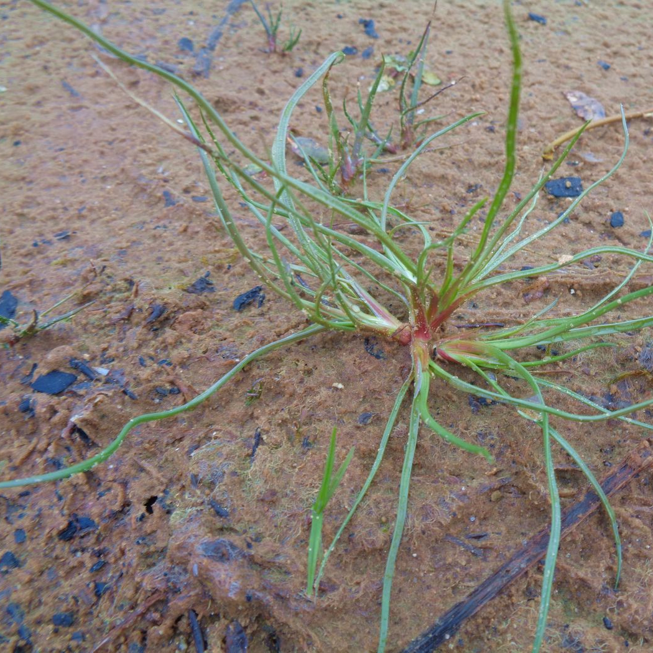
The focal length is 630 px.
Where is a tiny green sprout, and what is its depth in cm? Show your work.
Location: (321, 507)
Edges: (307, 594), (336, 428)
Size in pixels = sqrt((336 - 307)**2 + (594 - 428)**2) = 169 px
Real size ~ 2.7 cm
Depth = focal length * real size / size in pixels = 630 * 2.7 / 169 = 10.1 cm
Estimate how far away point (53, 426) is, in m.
0.13
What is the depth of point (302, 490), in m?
0.12
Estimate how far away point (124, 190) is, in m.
0.18
